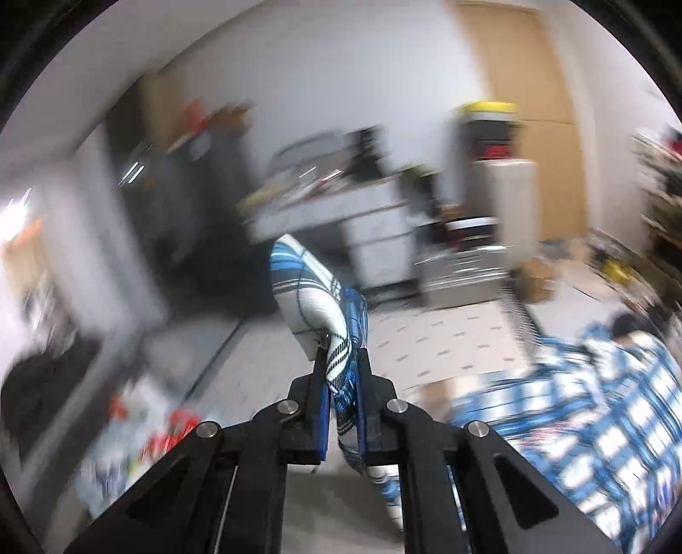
Prompt: Tell me the distance from the camera to pixel [287, 200]. Answer in feet. Round it. Write numbers in words.
Response: Five feet.

Prompt: What's the camera's distance to pixel [297, 193]? Answer in feet. Round it. Write numbers in words.
Response: Five feet.

Prompt: If I'm looking through this camera, how far away is pixel [156, 286]? Answer in feet. Round it. Write numbers in words.
Response: Seven feet.

Prompt: Need depth of pixel [144, 304] from the camera. Answer in feet. Round it. Write numbers in words.
Response: Seven feet.

Prompt: What's the distance from my viewpoint to pixel [411, 85]? Answer in feet. Round it. Write numbers in words.
Response: Five feet.

Prompt: Tell me how far it is between pixel [144, 304] and pixel [382, 424]. Answer in feet. Round it. Write numbers in words.
Response: Nine feet.

Prompt: Measure how far pixel [230, 466] and pixel [411, 85] are from each other. Answer in feet. Round it. Write numbers in words.
Response: Seven feet.

